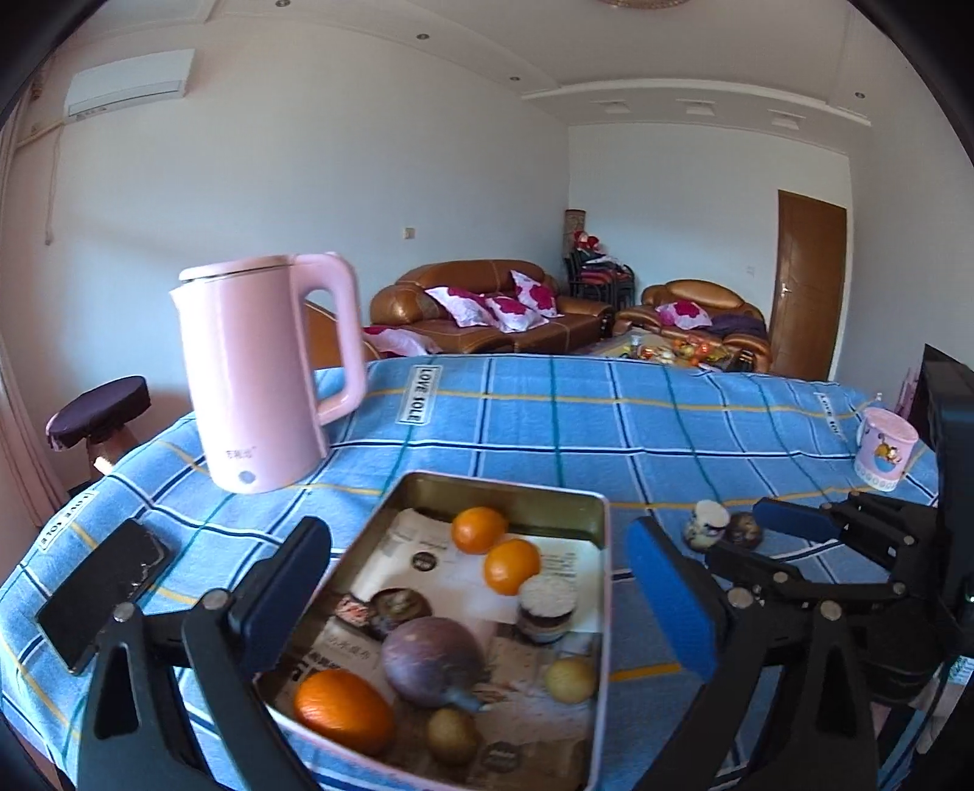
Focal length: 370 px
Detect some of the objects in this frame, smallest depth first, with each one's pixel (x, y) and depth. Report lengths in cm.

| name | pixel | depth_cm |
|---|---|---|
| orange fruit | [339, 705] | 11.3 |
| purple round fruit | [430, 661] | 13.6 |
| small yellow-green fruit | [569, 680] | 14.2 |
| dark brown round object | [392, 608] | 18.3 |
| orange fruit | [511, 563] | 21.0 |
| small white-topped jar | [708, 521] | 23.4 |
| orange fruit | [475, 530] | 24.3 |
| rectangular metal tray | [530, 510] | 26.5 |
| pink electric kettle | [260, 419] | 29.5 |
| brown leather sofa | [406, 302] | 233.7 |
| brown leather sofa | [716, 299] | 305.2 |

